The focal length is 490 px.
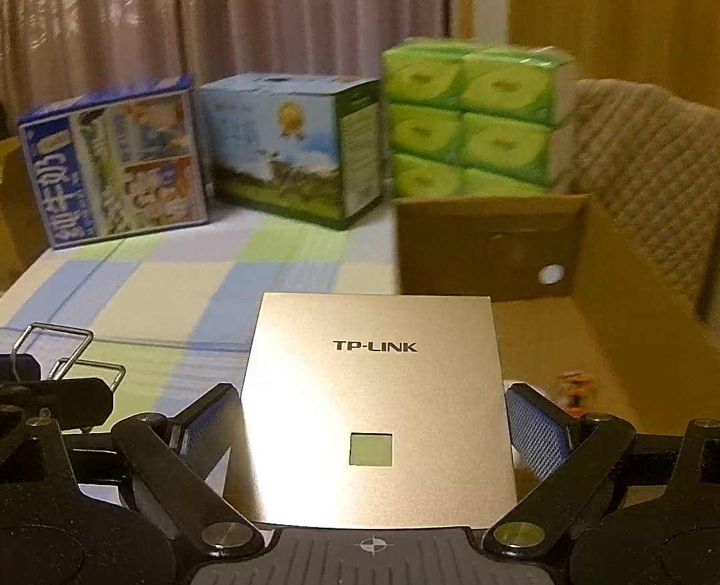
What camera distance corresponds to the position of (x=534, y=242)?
505 millimetres

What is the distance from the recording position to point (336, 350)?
149mm

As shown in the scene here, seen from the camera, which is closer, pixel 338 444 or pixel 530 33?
pixel 338 444

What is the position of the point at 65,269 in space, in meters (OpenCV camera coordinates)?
(-0.442, -0.030, 0.656)

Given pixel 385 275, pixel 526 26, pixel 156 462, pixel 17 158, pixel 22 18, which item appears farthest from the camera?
pixel 22 18

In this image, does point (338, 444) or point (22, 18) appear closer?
point (338, 444)

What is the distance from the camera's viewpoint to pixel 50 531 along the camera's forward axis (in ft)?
0.17

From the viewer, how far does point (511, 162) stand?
618 millimetres

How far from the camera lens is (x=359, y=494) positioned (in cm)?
12.0

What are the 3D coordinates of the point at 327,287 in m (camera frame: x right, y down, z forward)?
(-0.039, -0.006, 0.593)

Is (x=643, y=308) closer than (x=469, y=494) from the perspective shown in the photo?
No

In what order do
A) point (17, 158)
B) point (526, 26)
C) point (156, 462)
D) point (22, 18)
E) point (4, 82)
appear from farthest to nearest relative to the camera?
point (4, 82) > point (22, 18) > point (17, 158) > point (526, 26) > point (156, 462)

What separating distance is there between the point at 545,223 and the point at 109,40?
1.67 metres

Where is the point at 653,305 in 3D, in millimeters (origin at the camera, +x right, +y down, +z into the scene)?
(238, 13, 356)

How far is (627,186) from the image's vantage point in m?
0.76

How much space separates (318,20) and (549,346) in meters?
1.34

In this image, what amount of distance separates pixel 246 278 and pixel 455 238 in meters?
0.27

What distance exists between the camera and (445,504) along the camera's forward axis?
11.7 centimetres

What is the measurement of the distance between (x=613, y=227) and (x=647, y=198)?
44.7cm

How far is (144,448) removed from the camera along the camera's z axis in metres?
0.08

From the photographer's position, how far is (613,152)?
28.95 inches

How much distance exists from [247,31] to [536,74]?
1221 millimetres

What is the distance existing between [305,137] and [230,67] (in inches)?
41.36
